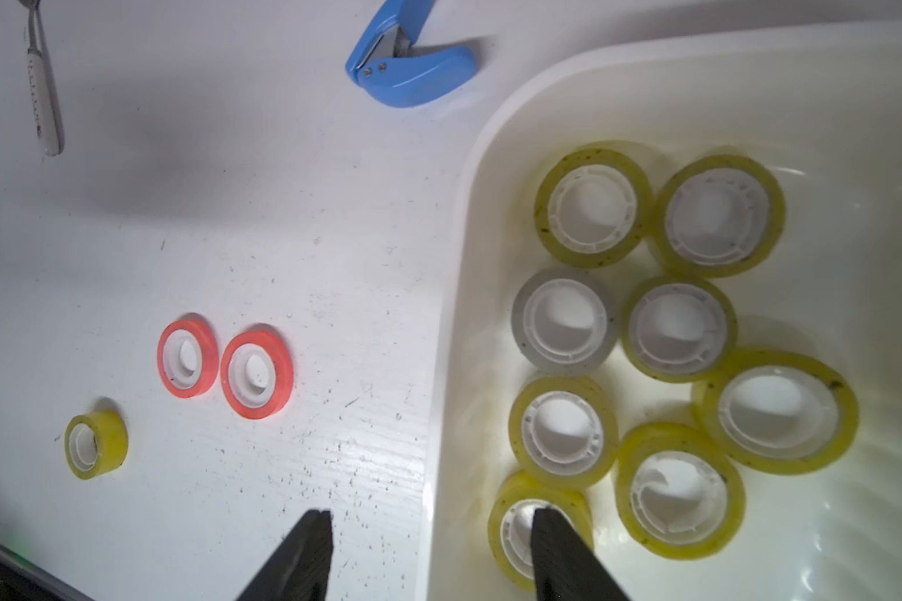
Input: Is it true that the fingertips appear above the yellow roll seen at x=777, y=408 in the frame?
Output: No.
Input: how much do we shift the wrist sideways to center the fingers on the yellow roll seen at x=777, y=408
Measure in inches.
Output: Around 6 in right.
